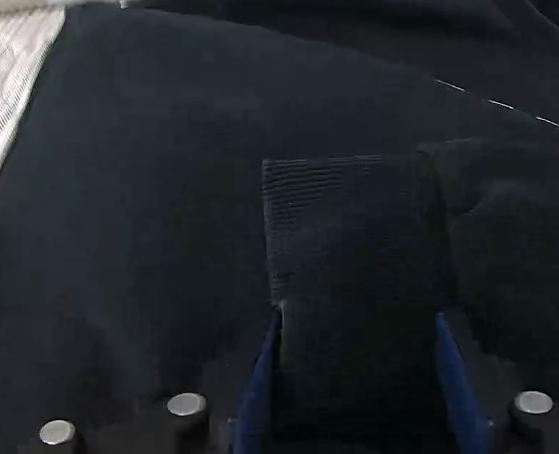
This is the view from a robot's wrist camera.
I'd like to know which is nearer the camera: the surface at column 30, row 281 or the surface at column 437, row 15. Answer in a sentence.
The nearer to the camera, of the surface at column 30, row 281 and the surface at column 437, row 15, is the surface at column 30, row 281.

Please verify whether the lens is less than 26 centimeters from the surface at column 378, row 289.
yep

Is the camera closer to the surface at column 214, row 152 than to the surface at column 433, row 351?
nope

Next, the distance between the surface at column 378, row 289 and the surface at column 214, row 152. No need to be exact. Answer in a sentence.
The 3D distance between the surface at column 378, row 289 and the surface at column 214, row 152 comes to 7 centimeters.

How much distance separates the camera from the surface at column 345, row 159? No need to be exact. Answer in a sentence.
In this image, the depth of the surface at column 345, row 159 is roughly 15 centimeters.

